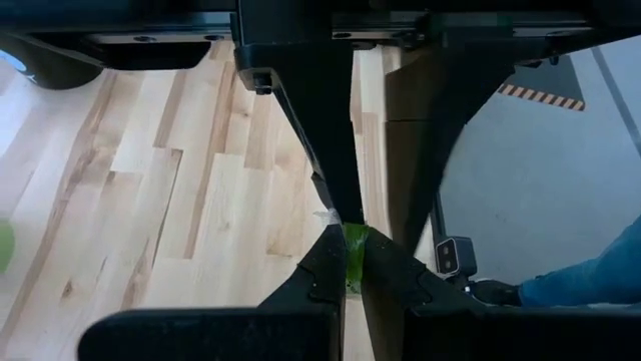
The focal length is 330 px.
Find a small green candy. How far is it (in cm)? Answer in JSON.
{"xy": [353, 250], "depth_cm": 9.0}
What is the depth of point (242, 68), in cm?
8.5
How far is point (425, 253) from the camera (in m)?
0.444
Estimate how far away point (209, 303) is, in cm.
37.6
